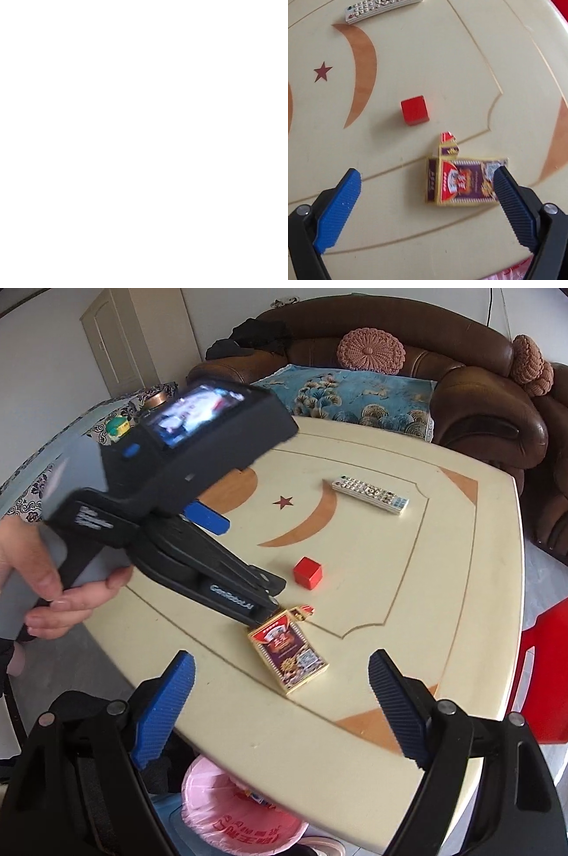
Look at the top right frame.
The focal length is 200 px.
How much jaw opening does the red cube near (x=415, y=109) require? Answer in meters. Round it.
0.03 meters
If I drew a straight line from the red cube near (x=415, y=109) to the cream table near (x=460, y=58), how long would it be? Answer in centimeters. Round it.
11 centimeters
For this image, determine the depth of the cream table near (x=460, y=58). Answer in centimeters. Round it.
27 centimeters
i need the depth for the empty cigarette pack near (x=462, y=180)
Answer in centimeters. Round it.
22 centimeters
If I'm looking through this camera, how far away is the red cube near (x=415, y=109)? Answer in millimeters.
234 millimeters
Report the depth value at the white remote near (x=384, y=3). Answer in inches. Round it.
11 inches
